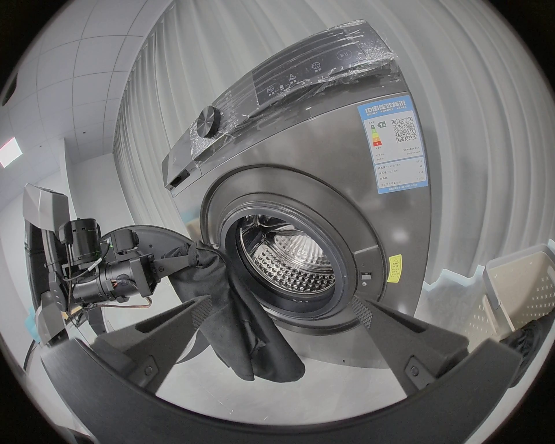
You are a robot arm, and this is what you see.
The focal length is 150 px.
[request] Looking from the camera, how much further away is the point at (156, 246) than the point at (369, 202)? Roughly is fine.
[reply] 6 inches.
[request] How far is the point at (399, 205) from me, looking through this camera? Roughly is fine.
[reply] 6 inches.
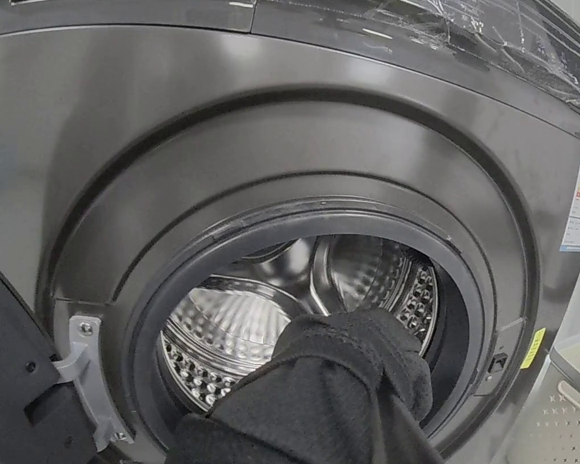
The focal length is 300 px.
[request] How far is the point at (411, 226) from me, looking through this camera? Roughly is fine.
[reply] 8 inches.
